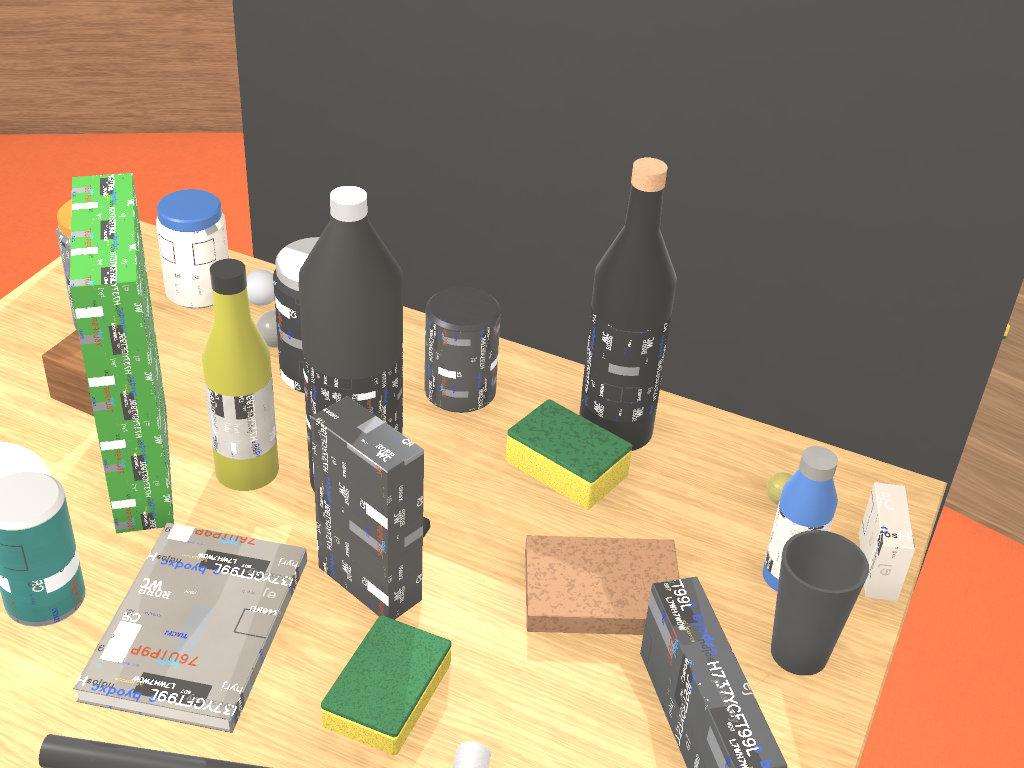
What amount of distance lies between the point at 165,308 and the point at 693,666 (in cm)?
75.5

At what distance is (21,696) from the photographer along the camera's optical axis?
1.066 metres

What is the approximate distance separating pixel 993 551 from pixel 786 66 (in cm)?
144.9

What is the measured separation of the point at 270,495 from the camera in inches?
49.50

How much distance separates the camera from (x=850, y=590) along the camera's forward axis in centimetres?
104.8

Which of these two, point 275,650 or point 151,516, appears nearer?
point 275,650

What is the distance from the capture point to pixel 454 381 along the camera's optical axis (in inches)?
52.53

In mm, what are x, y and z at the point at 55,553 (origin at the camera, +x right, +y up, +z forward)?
(-367, -136, 1080)

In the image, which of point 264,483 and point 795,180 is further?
point 795,180

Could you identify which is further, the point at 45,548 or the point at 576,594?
the point at 576,594

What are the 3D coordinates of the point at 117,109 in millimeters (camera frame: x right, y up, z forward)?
(-1058, 736, 3604)

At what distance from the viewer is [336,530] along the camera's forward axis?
113.4 cm

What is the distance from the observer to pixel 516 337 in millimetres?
1835

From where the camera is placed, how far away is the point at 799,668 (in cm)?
111.7

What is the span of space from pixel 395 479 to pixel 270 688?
8.06 inches

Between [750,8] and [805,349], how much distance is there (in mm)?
429

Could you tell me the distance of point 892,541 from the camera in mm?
1157
